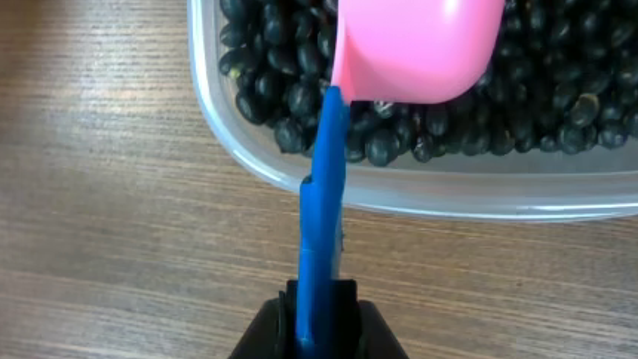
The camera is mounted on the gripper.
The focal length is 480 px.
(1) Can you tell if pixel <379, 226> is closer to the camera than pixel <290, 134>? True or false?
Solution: false
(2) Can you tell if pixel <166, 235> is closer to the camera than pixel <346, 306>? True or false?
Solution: false
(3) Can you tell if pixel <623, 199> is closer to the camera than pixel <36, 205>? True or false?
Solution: true
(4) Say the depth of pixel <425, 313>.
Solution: 21.2cm
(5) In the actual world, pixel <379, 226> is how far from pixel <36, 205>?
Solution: 16.7cm
